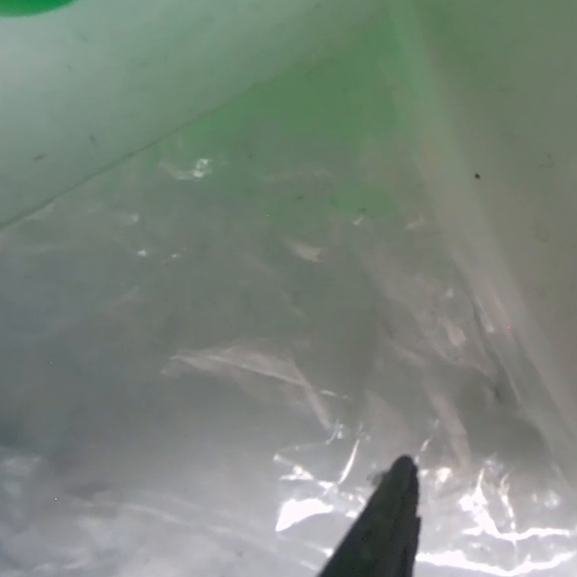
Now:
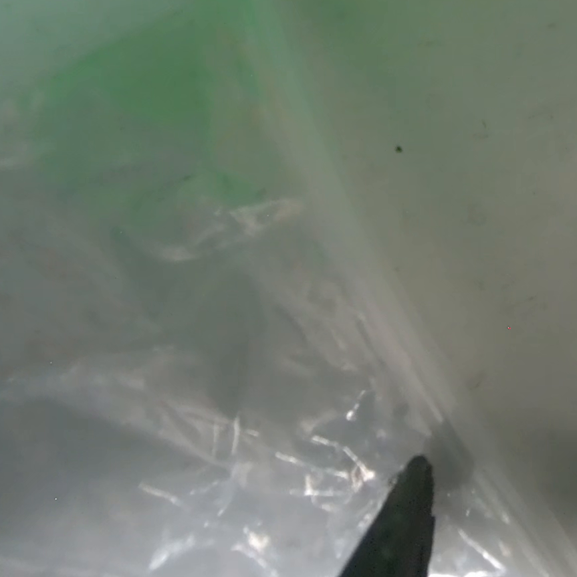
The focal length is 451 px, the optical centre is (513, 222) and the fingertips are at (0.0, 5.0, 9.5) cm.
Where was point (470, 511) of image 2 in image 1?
[547, 492]
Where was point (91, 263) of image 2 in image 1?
[248, 260]
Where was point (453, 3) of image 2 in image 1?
[532, 56]
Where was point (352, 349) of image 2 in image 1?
[464, 344]
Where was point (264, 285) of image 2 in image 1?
[390, 283]
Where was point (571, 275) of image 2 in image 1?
out of view
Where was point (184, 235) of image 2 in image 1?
[327, 239]
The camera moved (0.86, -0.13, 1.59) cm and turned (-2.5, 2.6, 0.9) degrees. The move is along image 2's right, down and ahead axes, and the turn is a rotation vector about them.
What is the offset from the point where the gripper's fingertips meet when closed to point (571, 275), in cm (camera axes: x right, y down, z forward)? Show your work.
Match in image 1: out of view, so can't triangulate
Depth by eye: about 9.2 cm
Right of the camera = (x - centre x) * depth / focal length = (571 - 513) * 9.2 / 451 = 1.2 cm
Down from the camera = (y - centre y) * depth / focal length = (275 - 222) * 9.2 / 451 = 1.1 cm
From the fingertips = (right, down, depth) - fingertips = (1.2, 1.1, 9.2) - (0.0, 5.0, 9.5) = (1.2, -3.9, -0.3) cm
Would closing now pinch that exact spot? no
